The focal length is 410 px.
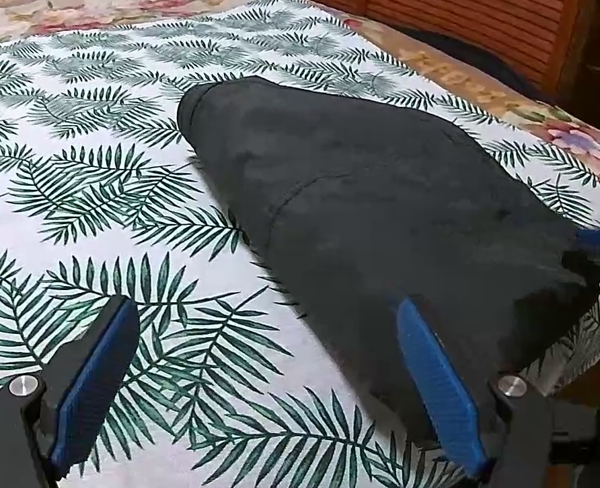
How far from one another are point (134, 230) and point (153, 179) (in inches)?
2.73

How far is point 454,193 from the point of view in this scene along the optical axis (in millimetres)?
249

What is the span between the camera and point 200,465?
0.160m

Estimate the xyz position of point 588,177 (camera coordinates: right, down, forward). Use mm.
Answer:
(323, -63, 376)

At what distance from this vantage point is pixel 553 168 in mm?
388

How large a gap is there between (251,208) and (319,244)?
0.191ft

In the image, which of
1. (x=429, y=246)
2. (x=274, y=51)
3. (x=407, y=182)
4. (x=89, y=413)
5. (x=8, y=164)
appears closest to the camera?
(x=89, y=413)

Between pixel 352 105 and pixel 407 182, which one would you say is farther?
pixel 352 105

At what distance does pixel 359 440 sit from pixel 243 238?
0.499 ft

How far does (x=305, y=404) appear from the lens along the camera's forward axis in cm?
19.2

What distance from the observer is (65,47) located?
1.903 ft

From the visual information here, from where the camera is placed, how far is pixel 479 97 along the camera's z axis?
0.546 metres

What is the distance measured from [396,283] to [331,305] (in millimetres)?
36

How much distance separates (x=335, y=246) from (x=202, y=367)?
90mm

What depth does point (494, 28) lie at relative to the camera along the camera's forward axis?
27.01 inches

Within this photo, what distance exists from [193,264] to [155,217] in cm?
6.0

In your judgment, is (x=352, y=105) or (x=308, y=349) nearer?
(x=308, y=349)

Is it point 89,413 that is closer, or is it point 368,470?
point 89,413

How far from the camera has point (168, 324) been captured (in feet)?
0.705

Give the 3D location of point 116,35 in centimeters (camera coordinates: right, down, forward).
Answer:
(-34.0, -38.3, 64.7)

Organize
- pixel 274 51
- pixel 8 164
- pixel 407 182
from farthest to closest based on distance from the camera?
pixel 274 51, pixel 8 164, pixel 407 182

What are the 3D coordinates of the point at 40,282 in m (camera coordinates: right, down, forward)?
(-0.160, 0.028, 0.221)

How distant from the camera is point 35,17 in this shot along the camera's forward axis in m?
0.788
